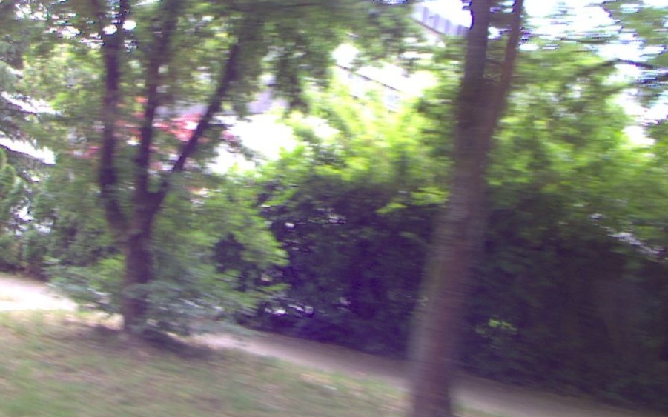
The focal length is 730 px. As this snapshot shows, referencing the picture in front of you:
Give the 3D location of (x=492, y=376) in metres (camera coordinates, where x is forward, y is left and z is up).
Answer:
(10.36, -2.09, -2.19)

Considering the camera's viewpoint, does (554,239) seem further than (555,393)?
Yes

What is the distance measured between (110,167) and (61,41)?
216 cm

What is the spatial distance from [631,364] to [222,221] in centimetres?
551

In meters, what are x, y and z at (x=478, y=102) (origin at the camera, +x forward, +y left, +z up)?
(5.52, -1.00, 0.73)

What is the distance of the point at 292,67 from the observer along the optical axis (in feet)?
30.7

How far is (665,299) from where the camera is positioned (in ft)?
34.5

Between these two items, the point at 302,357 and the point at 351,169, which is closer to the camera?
the point at 302,357

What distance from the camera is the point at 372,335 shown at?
11054 millimetres

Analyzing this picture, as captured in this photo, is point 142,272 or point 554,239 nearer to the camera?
point 142,272

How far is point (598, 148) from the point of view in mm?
9651

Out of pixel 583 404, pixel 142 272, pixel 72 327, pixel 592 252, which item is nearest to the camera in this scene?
pixel 142 272

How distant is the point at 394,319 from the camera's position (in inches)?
432

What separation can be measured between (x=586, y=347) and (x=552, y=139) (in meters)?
3.97

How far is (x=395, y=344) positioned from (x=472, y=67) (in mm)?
6023

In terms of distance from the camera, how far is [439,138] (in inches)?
359

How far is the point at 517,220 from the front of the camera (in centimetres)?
1021

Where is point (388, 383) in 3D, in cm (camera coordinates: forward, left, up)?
(785, -54, -177)

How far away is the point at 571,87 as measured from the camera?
9.00 metres

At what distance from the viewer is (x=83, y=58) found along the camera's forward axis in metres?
10.1

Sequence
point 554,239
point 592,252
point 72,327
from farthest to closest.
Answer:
point 554,239 > point 592,252 > point 72,327

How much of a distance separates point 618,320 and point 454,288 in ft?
20.3

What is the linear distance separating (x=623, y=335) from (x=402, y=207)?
12.7 feet
